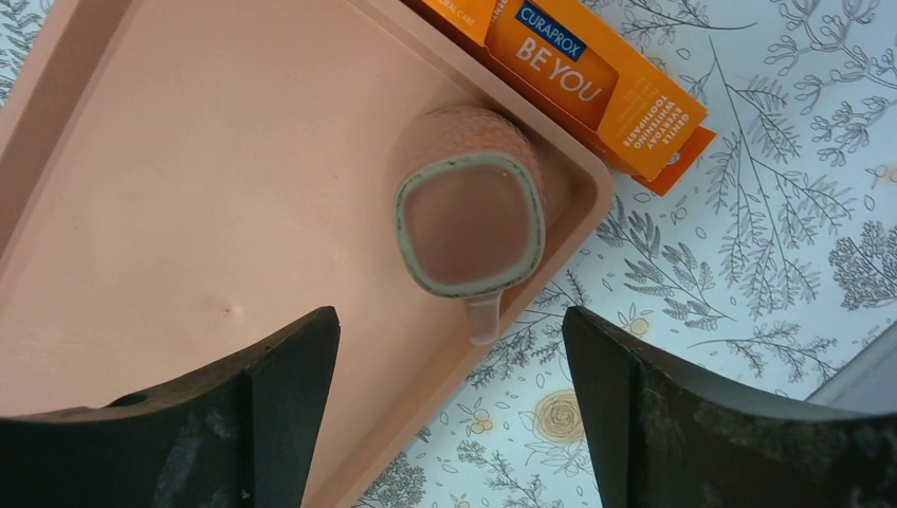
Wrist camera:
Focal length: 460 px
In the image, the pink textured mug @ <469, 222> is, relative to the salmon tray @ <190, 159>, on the right.
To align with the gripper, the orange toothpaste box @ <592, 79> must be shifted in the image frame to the left.
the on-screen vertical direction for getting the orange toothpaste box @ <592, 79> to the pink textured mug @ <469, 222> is down
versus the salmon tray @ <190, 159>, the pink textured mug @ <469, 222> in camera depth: closer
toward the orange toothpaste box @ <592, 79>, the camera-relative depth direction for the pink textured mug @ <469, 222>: farther
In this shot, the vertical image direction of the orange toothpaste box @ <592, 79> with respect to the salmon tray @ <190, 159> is up.
